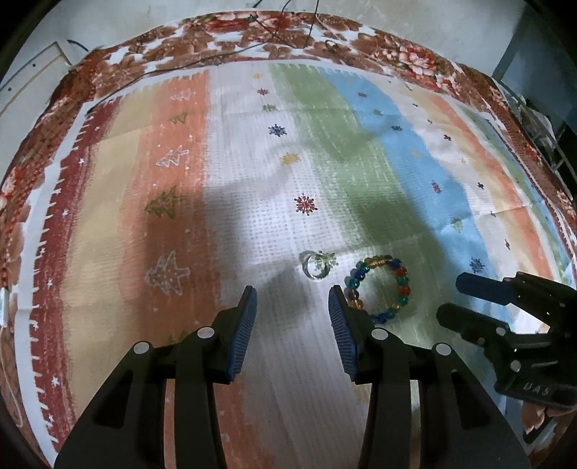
Question: Find the distance between the striped cloth @ (224, 173) and pixel (255, 294).
1: 14.3 cm
2: 9.3 cm
Answer: 1

Question: Find the distance between pixel (307, 381) and pixel (279, 200).
1: 15.8 cm
2: 50.9 cm
3: 23.3 cm
4: 34.5 cm
Answer: 1

Question: Find the distance between pixel (294, 112) and pixel (387, 221).
1: 9.4 cm
2: 19.7 cm
Answer: 2

Question: Find the distance between pixel (269, 161) and pixel (353, 295).
1: 7.5 cm
2: 3.5 cm
3: 15.9 cm
Answer: 3

